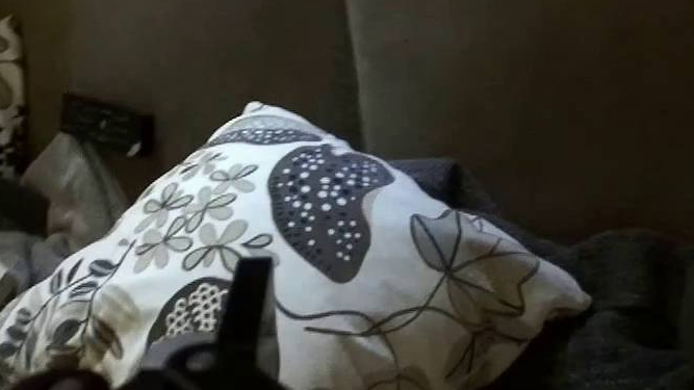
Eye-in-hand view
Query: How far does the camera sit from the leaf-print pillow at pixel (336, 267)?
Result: 54.7 cm.
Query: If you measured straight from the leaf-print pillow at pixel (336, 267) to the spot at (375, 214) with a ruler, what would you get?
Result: 5.8 cm.
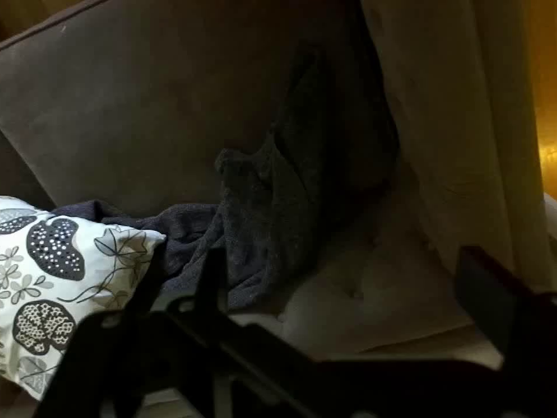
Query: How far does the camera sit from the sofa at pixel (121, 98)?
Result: 84.7 cm.
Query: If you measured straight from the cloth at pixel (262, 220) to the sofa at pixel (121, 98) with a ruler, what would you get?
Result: 37.6 cm.
